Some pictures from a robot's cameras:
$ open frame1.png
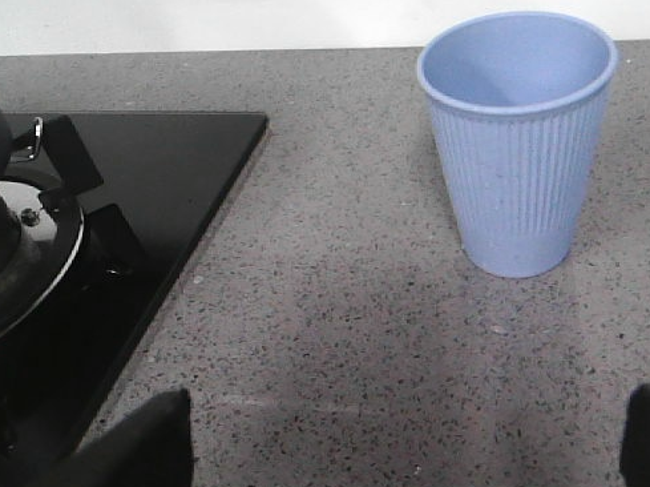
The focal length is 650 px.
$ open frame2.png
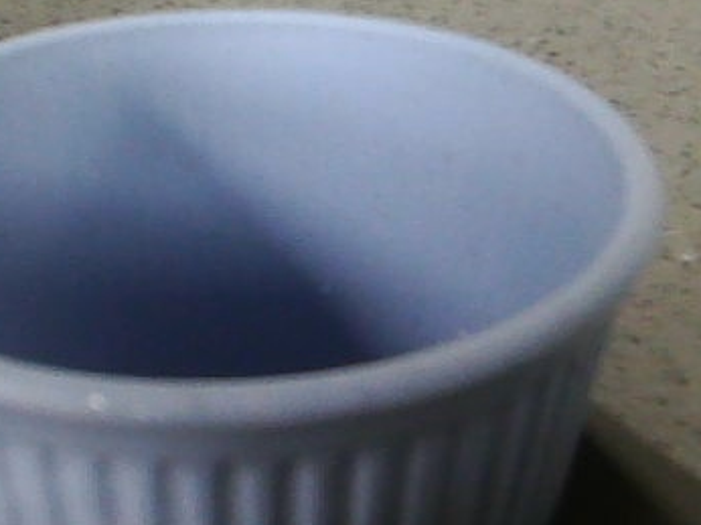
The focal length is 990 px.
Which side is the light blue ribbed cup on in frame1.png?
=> right
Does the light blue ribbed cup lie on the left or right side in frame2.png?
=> left
